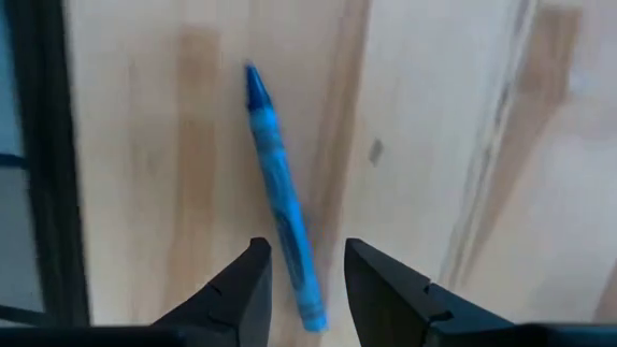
Q1. What is the longest measurement of the blue crayon? Round it. Don't use digits.
A1. ten centimetres

Q2. What's the distance to the blue crayon from the camera position? Round it. Don't use digits.
A2. twelve centimetres

